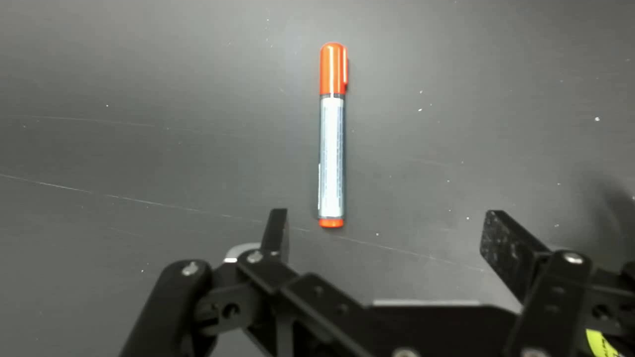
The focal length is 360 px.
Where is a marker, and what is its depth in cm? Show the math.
Pixel: (334, 58)
Opposite edges: (331, 227), (334, 42)
Size in pixels = sqrt((334 - 331)^2 + (227 - 42)^2) = 185 px
Actual size ≈ 13.2 cm
Depth = focal length * actual size / size in pixels = 360 * 13.2 / 185 = 25.7 cm
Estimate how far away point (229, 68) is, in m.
0.274
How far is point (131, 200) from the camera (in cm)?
28.4
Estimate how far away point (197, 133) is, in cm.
27.8
